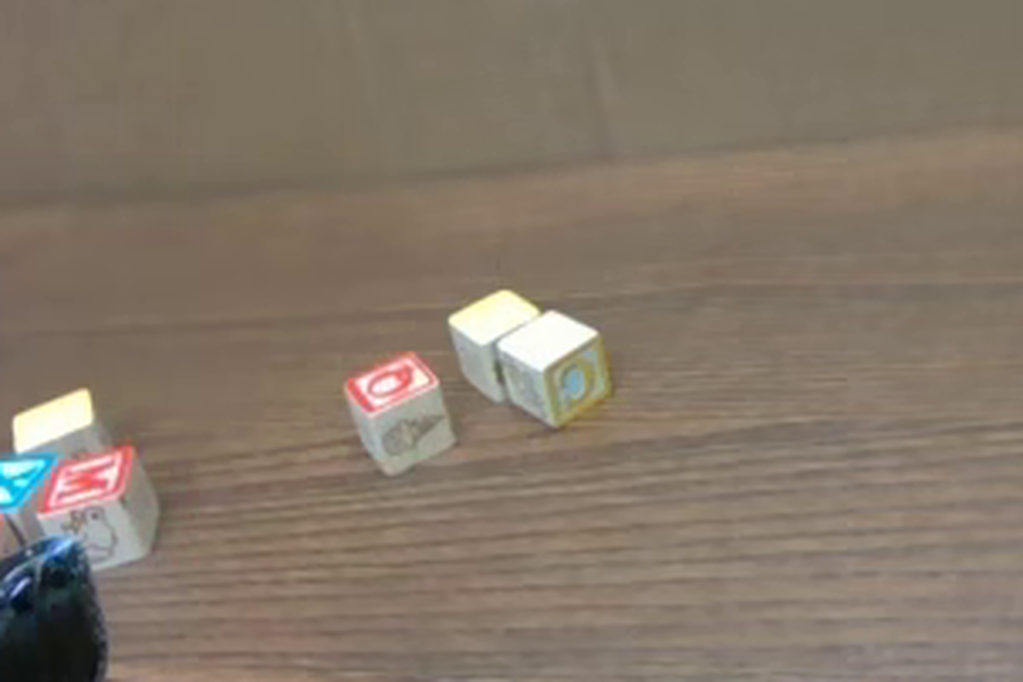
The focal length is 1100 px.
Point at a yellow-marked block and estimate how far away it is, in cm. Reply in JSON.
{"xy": [59, 427], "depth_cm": 43.7}
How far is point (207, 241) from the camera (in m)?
0.66
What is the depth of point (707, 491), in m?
0.38
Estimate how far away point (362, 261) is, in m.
0.59
